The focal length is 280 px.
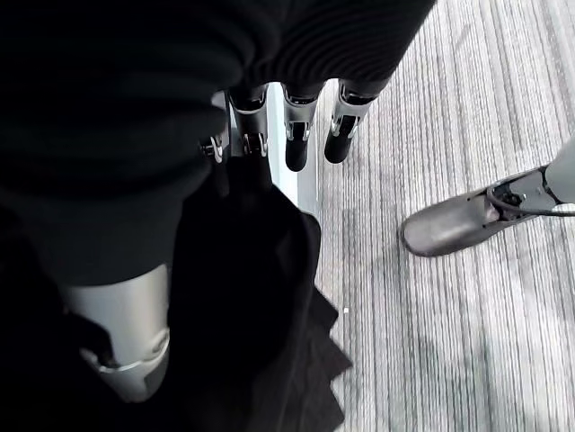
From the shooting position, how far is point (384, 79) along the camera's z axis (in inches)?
3.89

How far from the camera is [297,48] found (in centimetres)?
7.4

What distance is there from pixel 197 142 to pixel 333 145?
116mm

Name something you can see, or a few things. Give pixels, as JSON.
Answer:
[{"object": "dark laundry", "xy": [255, 307]}]

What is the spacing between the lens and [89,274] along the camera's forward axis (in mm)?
62

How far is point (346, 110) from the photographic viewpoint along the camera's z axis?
0.437ft

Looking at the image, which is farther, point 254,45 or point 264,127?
point 264,127

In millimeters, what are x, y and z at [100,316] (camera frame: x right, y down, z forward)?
(-43, 21, 69)

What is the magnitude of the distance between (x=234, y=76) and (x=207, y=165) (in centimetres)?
2.0

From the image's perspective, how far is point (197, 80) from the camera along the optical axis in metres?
0.054

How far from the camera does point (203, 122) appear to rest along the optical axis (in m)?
0.062

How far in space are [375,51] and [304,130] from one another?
0.073m

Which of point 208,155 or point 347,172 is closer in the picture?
point 208,155

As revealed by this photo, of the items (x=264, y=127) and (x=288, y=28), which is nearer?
(x=288, y=28)

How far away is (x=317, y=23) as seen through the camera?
68 millimetres

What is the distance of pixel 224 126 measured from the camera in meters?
0.070

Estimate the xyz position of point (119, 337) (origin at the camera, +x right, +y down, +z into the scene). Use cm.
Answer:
(-4.0, 2.8, 7.4)
